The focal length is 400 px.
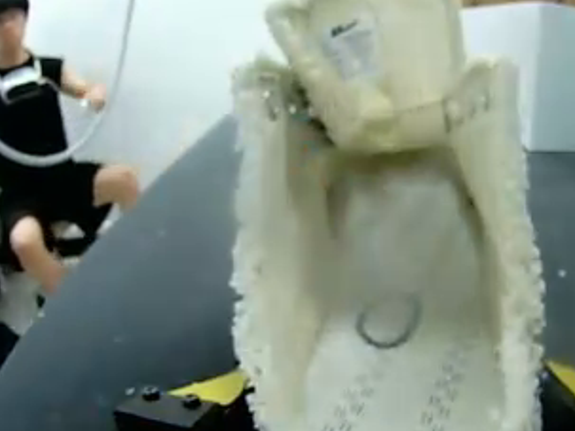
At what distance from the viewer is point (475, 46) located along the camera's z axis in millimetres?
447

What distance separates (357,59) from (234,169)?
0.205 meters

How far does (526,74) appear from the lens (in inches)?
12.32

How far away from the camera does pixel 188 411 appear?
8.3 centimetres

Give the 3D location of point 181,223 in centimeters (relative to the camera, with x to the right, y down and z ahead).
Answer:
(-7.6, 0.5, 27.9)

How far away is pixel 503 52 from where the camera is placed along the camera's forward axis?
360mm

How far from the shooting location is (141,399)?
0.289 feet

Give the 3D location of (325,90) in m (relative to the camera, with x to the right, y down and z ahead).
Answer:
(0.014, -0.052, 0.161)

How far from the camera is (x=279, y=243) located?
4.95 inches

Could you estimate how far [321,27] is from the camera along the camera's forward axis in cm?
17.6

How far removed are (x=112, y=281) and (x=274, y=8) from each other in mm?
168

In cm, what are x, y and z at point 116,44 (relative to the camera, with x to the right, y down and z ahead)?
(-79.6, -72.1, 154.3)

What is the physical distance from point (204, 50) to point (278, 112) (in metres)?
1.540

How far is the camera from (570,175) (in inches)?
10.21

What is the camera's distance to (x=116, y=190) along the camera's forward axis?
1.353 meters

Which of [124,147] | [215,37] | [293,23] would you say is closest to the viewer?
[293,23]

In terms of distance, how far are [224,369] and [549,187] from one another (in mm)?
250

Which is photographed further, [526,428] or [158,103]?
[158,103]

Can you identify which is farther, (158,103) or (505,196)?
(158,103)

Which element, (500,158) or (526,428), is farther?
(500,158)

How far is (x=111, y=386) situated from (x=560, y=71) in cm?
39.5

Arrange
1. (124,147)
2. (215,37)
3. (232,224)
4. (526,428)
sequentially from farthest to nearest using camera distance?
(124,147) > (215,37) > (232,224) > (526,428)
